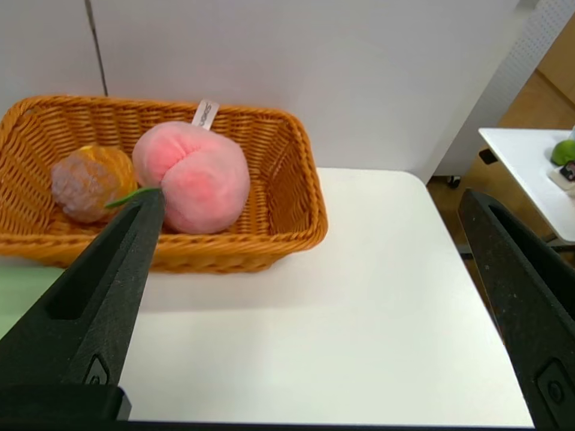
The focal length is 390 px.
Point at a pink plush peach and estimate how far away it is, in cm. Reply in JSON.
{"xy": [195, 174], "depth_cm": 34.4}
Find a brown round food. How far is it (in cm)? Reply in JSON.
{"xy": [90, 180], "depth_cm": 34.2}
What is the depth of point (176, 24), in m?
0.36
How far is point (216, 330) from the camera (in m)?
0.36
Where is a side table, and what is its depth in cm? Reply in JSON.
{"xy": [524, 161], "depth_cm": 108.7}
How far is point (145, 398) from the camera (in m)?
0.31
